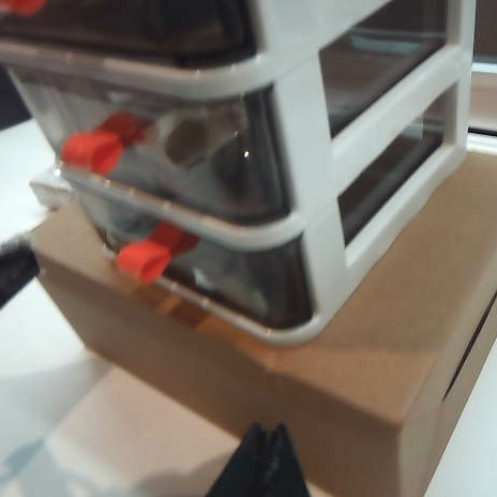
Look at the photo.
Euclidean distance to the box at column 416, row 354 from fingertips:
92 mm.
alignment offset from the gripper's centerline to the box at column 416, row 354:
Right 44 mm, down 41 mm.
